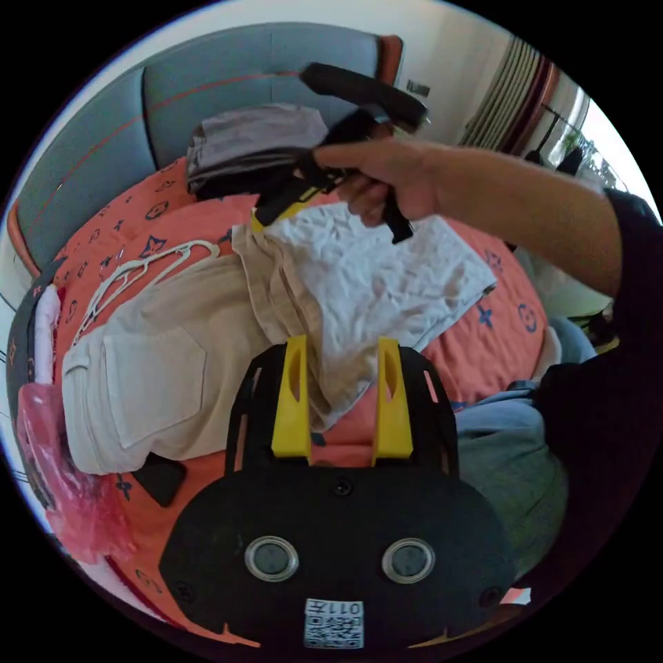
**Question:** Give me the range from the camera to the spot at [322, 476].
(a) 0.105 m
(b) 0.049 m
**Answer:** b

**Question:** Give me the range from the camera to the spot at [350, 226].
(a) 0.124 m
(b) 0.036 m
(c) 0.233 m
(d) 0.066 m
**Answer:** c

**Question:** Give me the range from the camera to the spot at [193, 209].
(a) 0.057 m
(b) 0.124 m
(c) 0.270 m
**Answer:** c

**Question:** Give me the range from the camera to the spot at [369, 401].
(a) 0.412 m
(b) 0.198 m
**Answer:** b

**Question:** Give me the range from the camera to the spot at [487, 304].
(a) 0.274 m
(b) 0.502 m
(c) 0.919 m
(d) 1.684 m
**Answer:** a

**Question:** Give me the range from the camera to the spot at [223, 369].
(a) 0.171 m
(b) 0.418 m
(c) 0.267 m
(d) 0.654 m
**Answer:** a

